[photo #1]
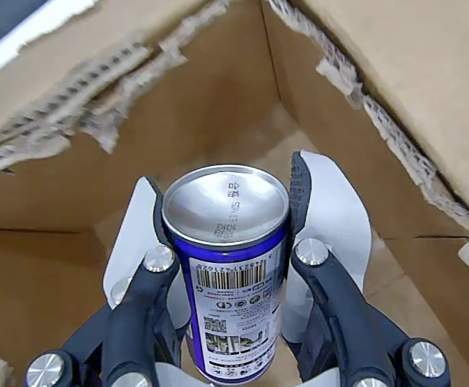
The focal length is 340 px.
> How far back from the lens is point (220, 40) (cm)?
16.5 centimeters.
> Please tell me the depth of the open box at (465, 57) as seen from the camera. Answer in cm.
11.6 centimeters.
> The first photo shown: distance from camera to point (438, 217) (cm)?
13.1 centimeters.
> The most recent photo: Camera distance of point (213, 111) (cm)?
23.1 centimeters.
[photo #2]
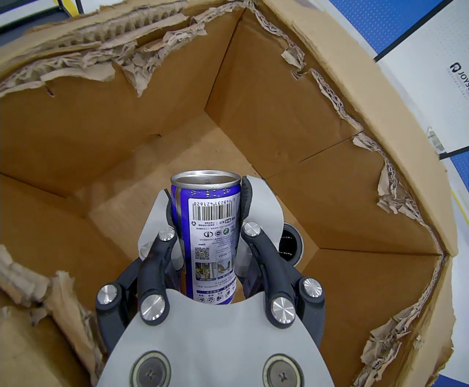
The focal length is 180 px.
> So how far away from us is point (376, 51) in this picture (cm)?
178.2 centimeters.
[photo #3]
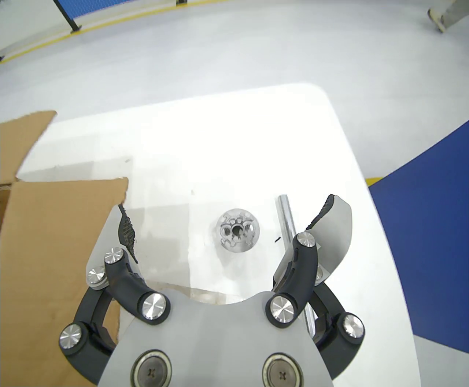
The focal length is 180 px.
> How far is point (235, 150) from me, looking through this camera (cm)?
33.9 centimeters.
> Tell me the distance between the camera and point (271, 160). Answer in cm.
32.2 centimeters.
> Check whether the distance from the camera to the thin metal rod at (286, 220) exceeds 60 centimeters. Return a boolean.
False
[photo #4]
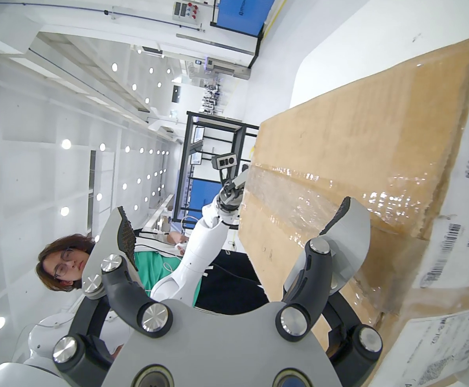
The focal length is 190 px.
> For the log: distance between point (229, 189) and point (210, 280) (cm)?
58.8 centimeters.
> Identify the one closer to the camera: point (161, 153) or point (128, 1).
Point (128, 1).
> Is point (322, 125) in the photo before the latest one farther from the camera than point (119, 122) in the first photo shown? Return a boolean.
True
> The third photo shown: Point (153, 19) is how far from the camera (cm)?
180.1 centimeters.
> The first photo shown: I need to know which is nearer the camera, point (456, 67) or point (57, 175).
Point (456, 67).
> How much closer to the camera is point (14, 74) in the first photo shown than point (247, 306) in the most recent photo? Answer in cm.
66.8 centimeters.
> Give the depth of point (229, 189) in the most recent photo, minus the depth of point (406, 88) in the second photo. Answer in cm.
-131.2 centimeters.
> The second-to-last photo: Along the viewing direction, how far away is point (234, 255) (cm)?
27.6 centimeters.
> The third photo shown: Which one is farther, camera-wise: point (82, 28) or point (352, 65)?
Point (82, 28).
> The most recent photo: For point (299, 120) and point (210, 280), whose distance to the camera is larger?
Point (210, 280).
